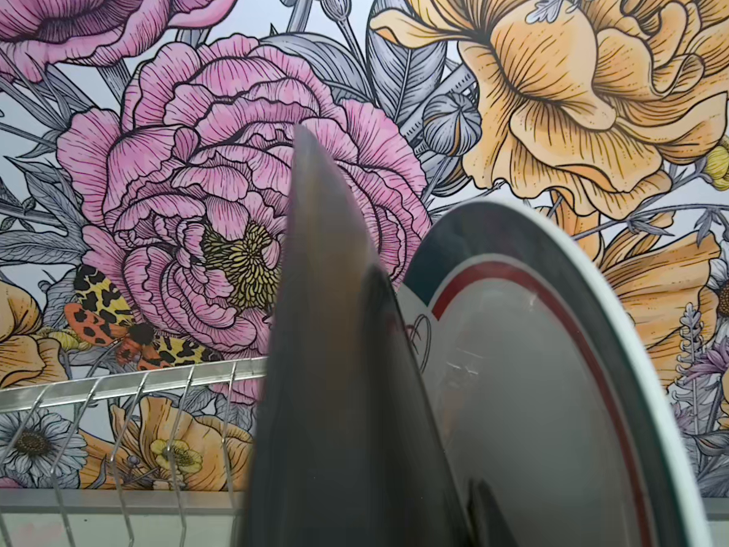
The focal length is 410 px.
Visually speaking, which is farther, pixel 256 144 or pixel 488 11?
pixel 256 144

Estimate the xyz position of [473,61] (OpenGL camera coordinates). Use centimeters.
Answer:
(9.0, 16.2, -32.3)

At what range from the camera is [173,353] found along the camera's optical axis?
49.2 centimetres

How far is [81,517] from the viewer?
556 millimetres

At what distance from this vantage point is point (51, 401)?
25.3 centimetres

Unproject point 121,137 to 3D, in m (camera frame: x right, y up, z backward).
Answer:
(-0.201, 0.109, -0.390)

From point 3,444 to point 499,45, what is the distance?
2.319 ft

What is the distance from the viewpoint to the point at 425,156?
1.186 feet

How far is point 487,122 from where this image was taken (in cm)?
34.2

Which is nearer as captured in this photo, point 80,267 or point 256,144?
point 256,144

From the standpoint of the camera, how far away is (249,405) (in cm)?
51.6

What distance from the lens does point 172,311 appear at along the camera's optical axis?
46.7 cm

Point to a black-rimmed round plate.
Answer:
(543, 402)

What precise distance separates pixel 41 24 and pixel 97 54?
3.9 cm

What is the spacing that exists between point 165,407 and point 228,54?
379mm

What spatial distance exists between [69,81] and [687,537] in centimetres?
46.4

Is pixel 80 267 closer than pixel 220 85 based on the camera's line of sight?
No

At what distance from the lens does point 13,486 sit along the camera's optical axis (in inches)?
24.41
